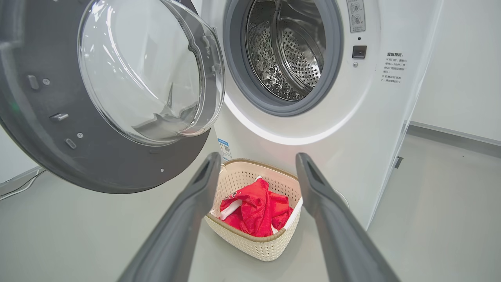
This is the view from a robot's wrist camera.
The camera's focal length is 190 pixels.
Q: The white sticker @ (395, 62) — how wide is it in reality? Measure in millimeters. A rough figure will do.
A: 30
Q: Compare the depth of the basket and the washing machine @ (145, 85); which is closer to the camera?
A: washing machine
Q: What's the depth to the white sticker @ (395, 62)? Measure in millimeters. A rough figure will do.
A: 282
